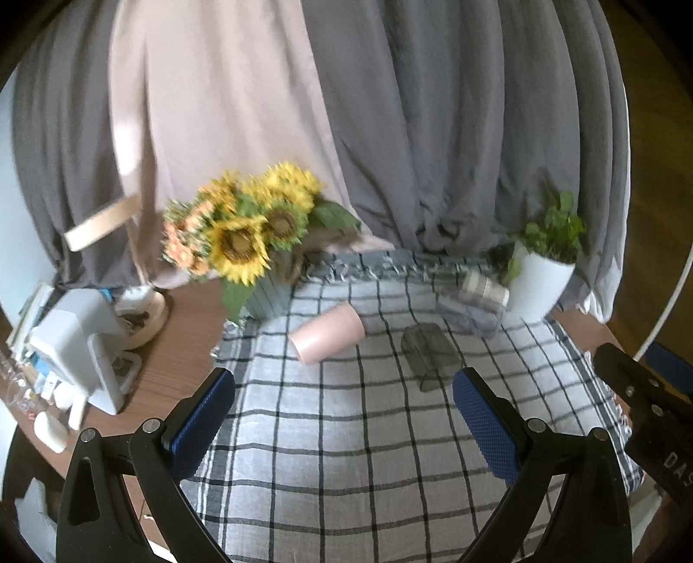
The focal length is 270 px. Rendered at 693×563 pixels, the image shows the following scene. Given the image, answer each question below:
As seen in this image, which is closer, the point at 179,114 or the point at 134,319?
the point at 179,114

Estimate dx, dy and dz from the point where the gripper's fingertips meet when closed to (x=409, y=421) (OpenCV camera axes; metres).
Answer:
(0.089, 0.139, 0.195)

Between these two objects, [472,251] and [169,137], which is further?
[472,251]

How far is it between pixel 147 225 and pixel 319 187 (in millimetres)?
476

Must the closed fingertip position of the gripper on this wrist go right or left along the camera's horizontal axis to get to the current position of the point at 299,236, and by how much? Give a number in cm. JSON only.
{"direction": "left", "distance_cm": 5.8}

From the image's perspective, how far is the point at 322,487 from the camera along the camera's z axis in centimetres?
25.6

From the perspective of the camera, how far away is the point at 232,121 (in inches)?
15.61

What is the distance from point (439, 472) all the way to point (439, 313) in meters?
0.303

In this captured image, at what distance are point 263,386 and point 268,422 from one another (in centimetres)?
6.2

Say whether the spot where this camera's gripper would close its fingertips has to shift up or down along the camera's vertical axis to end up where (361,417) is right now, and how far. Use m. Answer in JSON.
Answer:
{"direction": "down", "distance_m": 0.134}

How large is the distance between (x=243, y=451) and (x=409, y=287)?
1.450 ft

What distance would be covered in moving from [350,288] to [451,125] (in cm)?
40.7

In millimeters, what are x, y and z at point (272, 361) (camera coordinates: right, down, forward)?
(-116, 111, 414)

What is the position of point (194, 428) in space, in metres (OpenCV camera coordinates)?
(-0.050, 0.045, 0.070)

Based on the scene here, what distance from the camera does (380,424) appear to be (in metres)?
0.326

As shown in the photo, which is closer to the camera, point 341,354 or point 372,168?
point 341,354

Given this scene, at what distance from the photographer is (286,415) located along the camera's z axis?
336 mm

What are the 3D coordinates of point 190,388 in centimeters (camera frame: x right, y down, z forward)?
(-25.5, 15.8, 37.0)

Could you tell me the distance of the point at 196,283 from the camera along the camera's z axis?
61.7 centimetres

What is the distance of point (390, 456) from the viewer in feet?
0.943

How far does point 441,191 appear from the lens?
49.9cm

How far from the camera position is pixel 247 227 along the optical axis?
307 millimetres

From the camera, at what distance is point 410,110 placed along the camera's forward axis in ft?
1.267

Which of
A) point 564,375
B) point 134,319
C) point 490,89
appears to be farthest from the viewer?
point 134,319

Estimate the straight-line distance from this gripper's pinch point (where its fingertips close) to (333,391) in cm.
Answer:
26.4

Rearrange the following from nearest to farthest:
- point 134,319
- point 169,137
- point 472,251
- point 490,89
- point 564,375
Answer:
point 490,89 → point 564,375 → point 169,137 → point 134,319 → point 472,251

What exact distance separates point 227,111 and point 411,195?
40.0 cm
